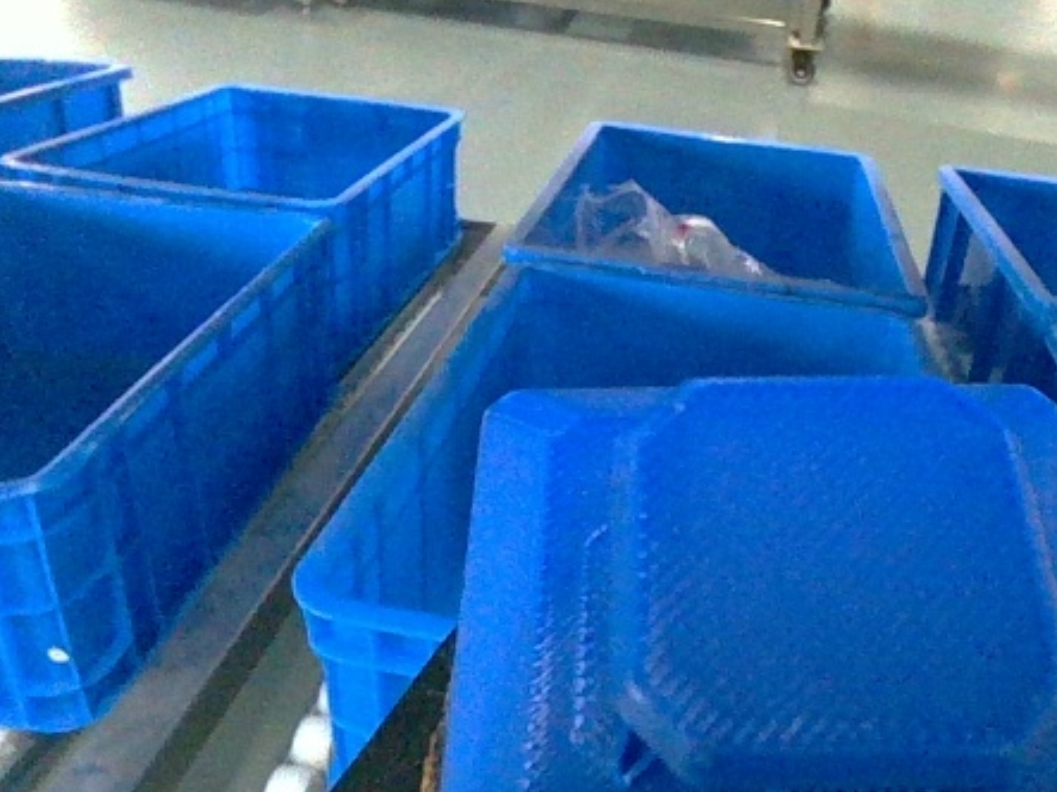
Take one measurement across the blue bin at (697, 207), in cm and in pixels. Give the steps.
Physical size ~ 34.0 cm
Edge pixels: (546, 187), (903, 236)
Size in the image = sqrt((903 - 546)**2 + (236 - 187)**2) = 360 px
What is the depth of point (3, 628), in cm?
47.4
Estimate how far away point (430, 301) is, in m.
1.070
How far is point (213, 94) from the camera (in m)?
1.141
